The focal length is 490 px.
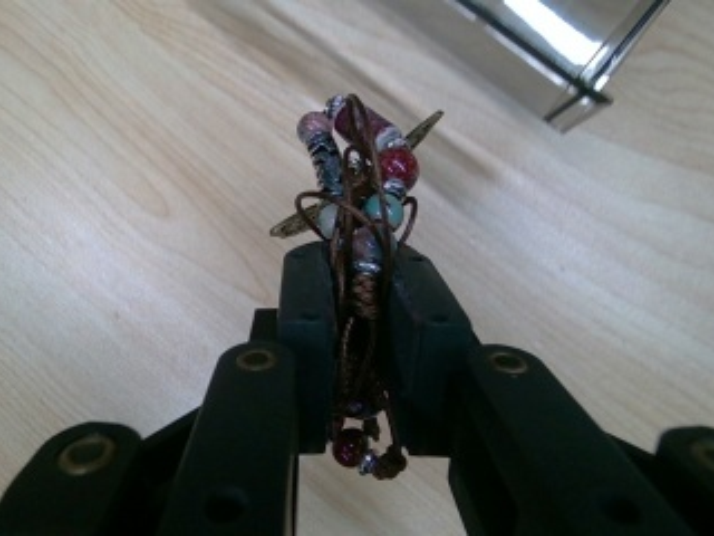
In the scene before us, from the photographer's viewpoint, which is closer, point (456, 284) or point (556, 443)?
point (556, 443)

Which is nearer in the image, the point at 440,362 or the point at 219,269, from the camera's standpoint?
the point at 440,362

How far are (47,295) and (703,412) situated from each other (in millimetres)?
236

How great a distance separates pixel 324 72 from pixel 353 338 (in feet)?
0.386

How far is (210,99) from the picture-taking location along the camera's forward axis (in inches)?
6.85

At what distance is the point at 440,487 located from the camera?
0.564 ft

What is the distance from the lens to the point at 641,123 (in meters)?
0.182

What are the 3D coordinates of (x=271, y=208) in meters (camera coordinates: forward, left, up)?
(0.173, 0.031, 0.021)

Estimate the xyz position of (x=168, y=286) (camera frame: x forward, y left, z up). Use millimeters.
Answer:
(170, 68, -7)

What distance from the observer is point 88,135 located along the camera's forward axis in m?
0.171

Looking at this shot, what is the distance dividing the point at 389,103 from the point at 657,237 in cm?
10.6

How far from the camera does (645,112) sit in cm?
18.2

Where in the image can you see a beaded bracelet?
[360, 177]

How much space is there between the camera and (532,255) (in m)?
0.177

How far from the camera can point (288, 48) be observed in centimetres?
17.7

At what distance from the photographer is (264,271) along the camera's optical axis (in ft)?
0.564

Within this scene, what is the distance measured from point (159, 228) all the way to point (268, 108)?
5.9cm

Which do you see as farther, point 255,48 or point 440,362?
point 255,48
